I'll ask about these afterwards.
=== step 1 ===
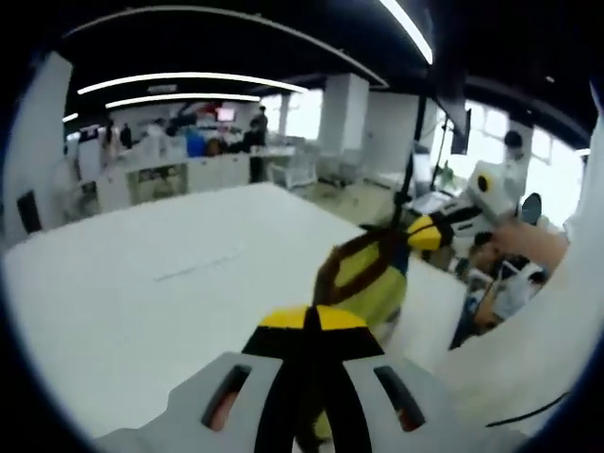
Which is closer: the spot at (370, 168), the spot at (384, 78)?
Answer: the spot at (384, 78)
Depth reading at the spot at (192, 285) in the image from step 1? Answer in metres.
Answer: roughly 0.40 metres
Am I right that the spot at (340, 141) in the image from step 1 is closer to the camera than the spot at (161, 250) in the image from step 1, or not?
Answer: no
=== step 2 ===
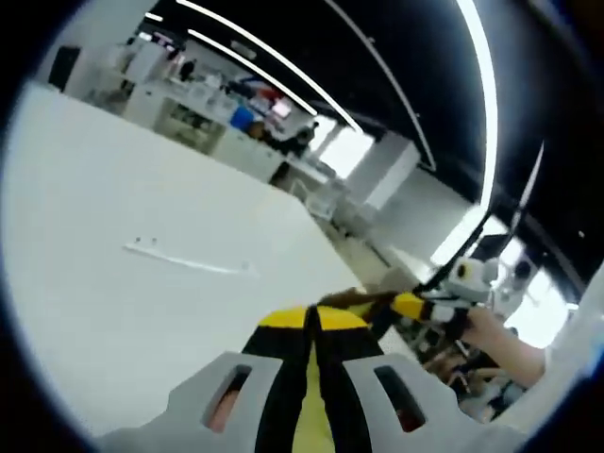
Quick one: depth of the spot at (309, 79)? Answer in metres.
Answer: roughly 4.20 metres
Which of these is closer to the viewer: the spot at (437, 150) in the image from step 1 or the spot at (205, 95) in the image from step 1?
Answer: the spot at (437, 150) in the image from step 1
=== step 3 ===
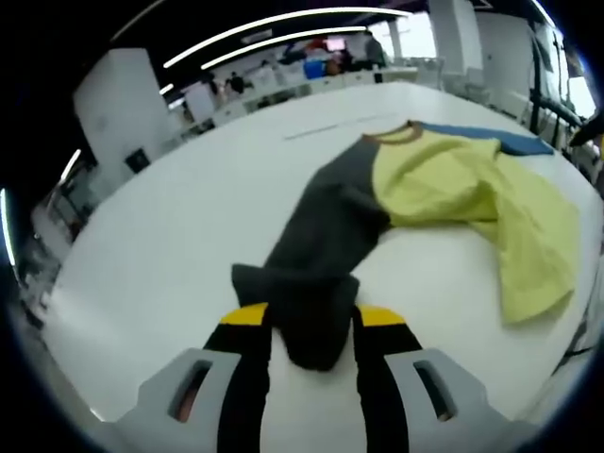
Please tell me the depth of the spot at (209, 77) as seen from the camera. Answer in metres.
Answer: roughly 3.74 metres
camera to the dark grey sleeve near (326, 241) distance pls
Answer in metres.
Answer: roughly 0.19 metres
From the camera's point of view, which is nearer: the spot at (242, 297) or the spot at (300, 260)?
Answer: the spot at (242, 297)
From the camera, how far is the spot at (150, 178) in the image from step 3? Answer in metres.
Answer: roughly 0.63 metres
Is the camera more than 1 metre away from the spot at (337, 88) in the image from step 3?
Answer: yes
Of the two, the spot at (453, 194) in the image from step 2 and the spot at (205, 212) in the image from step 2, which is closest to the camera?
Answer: the spot at (205, 212) in the image from step 2
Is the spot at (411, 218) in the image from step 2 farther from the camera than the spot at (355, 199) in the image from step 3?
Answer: yes
